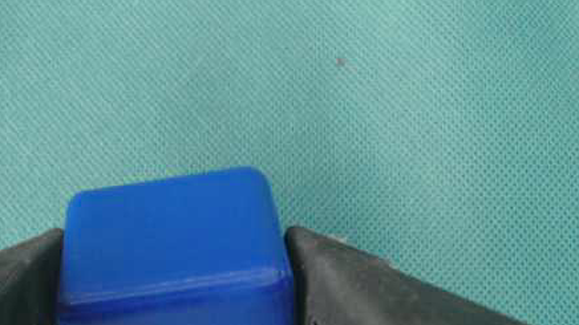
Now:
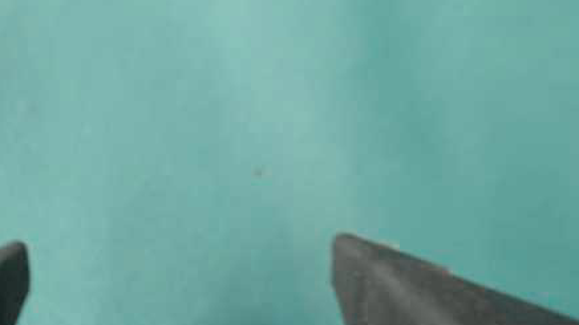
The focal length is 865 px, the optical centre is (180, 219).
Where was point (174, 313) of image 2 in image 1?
hidden
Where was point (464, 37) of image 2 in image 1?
out of view
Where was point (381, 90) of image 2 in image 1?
[499, 35]
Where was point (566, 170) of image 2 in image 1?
out of view
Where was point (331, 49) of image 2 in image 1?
out of view
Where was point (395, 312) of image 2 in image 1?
on the gripper
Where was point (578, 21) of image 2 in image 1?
out of view
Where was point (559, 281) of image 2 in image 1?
out of view
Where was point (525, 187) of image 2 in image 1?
out of view
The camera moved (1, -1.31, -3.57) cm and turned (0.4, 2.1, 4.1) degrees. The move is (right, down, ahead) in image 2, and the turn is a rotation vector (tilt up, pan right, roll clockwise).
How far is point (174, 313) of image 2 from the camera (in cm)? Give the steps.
In image 1: hidden, so can't triangulate
Depth by eye ≈ 25.6 cm
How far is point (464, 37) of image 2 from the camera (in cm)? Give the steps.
In image 1: out of view, so can't triangulate
Depth by eye ≈ 27.3 cm
